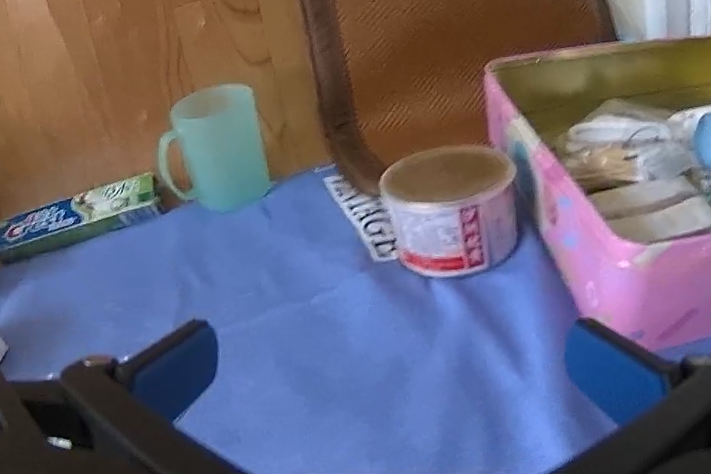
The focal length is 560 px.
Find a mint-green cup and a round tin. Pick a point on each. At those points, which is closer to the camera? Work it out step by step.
Mint-green cup: pixel (218, 132), depth: about 48.0 cm
Round tin: pixel (450, 199), depth: about 32.5 cm
Depths: 32.5 < 48.0
Answer: round tin
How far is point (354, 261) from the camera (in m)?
0.379
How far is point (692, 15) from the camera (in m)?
0.661
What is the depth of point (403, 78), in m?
0.585
